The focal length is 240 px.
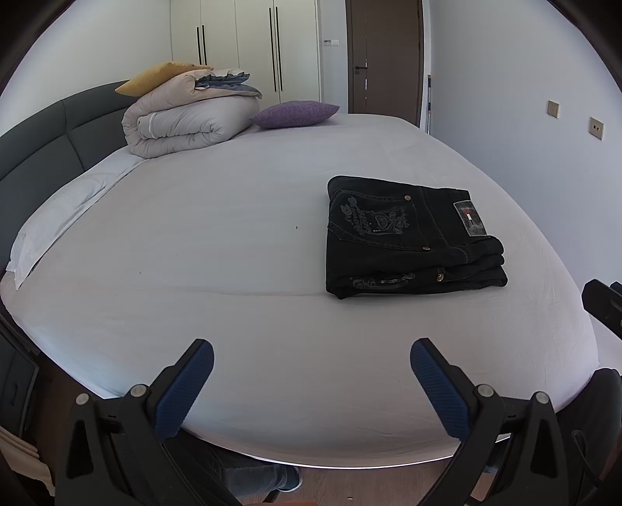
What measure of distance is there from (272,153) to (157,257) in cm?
50.4

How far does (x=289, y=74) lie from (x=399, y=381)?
2538 millimetres

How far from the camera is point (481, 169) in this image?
57.17 inches

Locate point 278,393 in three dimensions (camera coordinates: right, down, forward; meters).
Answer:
(-0.029, 0.106, 0.184)

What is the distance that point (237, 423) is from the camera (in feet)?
0.53

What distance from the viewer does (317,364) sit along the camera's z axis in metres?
0.20

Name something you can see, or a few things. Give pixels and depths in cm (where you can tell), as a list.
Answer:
- headboard (43, 144)
- bed (233, 234): 36.1 cm

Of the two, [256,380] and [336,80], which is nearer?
[256,380]

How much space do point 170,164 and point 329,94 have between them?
237.7 centimetres

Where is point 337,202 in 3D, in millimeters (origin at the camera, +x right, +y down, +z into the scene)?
(36, -95, 327)

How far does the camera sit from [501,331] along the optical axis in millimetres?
199

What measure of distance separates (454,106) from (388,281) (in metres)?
2.48

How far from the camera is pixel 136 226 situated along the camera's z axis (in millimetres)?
423

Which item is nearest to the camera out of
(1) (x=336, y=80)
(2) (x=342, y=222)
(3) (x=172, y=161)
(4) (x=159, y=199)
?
(2) (x=342, y=222)

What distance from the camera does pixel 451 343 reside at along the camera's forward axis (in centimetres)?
20.1

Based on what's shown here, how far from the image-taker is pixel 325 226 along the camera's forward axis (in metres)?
0.36

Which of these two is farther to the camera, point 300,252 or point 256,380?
point 300,252

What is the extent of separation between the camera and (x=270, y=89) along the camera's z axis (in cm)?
185.0
